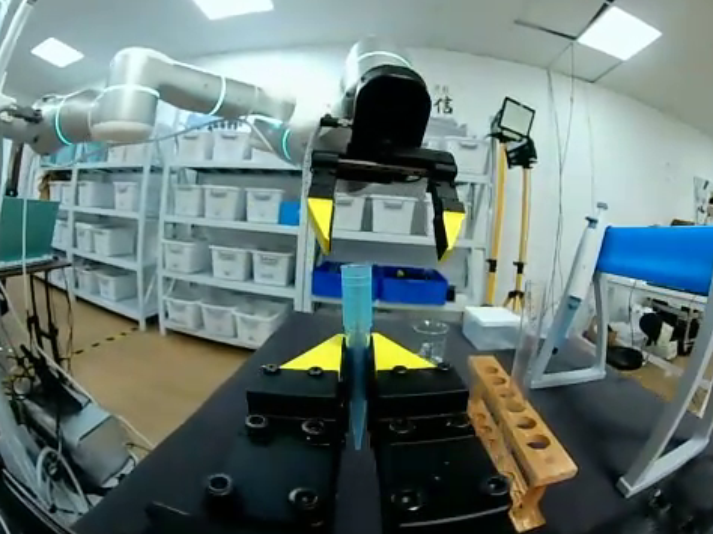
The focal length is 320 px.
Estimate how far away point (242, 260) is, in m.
2.09
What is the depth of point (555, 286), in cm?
238.2
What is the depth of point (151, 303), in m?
2.25
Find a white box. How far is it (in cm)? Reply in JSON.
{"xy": [391, 209], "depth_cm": 198.2}
